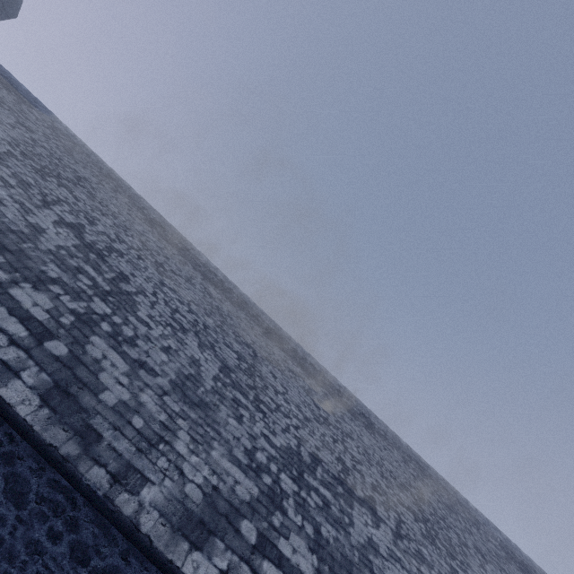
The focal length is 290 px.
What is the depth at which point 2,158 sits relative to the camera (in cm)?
782

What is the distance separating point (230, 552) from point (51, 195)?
9.67m

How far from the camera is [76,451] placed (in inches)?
156

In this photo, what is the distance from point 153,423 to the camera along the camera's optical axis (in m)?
5.09

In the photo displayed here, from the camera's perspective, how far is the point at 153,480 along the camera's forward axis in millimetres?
4371

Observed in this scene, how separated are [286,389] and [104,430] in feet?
19.0

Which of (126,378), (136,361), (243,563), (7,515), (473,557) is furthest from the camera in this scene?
(473,557)

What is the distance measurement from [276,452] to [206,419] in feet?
6.35

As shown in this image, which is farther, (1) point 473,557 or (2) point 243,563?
(1) point 473,557

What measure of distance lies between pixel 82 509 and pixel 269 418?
438 cm

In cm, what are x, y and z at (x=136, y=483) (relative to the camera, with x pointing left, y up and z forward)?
(218, -286, 417)

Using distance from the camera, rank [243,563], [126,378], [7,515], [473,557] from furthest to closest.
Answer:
1. [473,557]
2. [126,378]
3. [243,563]
4. [7,515]

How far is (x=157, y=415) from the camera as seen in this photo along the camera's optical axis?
5270mm

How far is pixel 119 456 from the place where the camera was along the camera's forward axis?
4.30 m

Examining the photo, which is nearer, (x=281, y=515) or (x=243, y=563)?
(x=243, y=563)

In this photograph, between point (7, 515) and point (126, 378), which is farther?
point (126, 378)

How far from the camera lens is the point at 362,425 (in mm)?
11328

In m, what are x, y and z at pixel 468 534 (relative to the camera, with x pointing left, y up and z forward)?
(-6.50, -8.87, 10.27)

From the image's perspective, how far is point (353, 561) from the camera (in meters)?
5.79

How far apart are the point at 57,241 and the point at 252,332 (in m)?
6.50

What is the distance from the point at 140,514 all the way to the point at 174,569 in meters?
0.81

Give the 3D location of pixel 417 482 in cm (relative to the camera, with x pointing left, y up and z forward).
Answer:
(-489, -731, 1076)

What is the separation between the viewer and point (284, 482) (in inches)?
243
